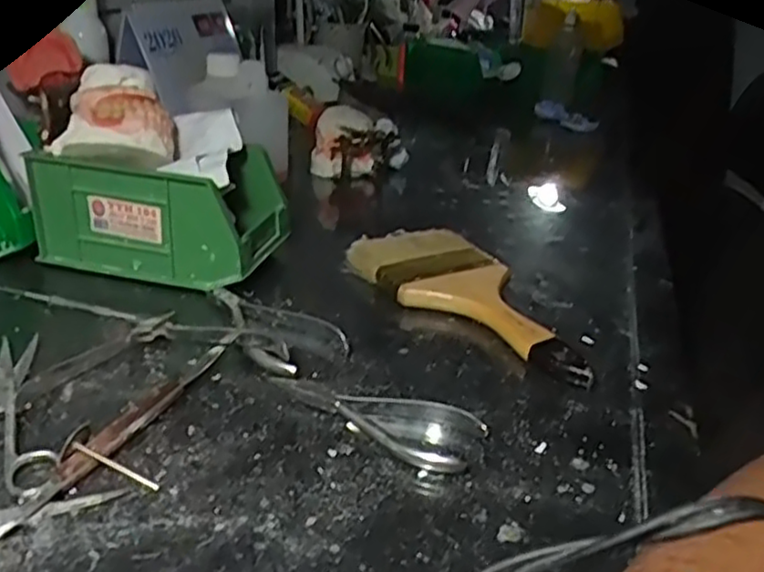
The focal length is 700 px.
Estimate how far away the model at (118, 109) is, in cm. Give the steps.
Opposite edges: (45, 148), (175, 148)
Real span across the line of sight ≈ 9.4 cm
Span in the image = 175 - 45 = 130 px
Distance = focal length * real span / span in the image = 700 * 9.4 / 130 = 50.6 cm
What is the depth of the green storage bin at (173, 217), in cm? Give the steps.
Opposite edges: (33, 223), (288, 215)
Real span across the line of sight ≈ 20.0 cm
Span in the image = sqrt((288 - 33)^2 + (223 - 215)^2) = 255 px
Distance = focal length * real span / span in the image = 700 * 20.0 / 255 = 54.9 cm
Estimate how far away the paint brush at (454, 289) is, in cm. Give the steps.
Opposite edges: (345, 254), (593, 371)
Real span across the line of sight ≈ 20.2 cm
Span in the image = sqrt((593 - 345)^2 + (371 - 254)^2) = 274 px
Distance = focal length * real span / span in the image = 700 * 20.2 / 274 = 51.6 cm
